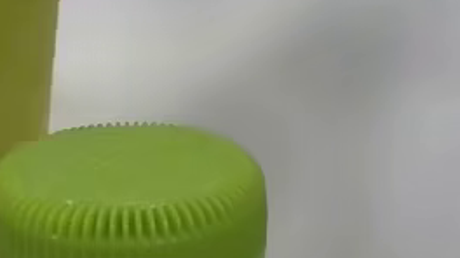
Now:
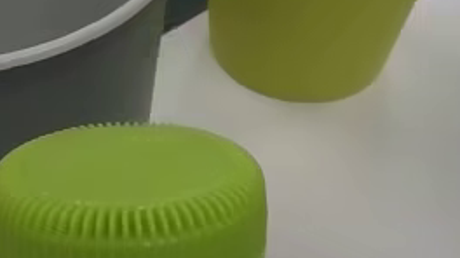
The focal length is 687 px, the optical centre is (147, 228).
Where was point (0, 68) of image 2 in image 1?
out of view
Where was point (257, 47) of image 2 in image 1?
out of view
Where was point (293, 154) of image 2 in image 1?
out of view
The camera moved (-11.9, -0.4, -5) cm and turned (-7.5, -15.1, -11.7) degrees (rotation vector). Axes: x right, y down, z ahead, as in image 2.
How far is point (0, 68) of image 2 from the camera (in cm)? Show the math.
Match in image 1: out of view, so can't triangulate
Depth by eye ≈ 26.0 cm
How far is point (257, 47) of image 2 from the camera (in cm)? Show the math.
Match in image 1: out of view, so can't triangulate
Depth by eye ≈ 54.1 cm
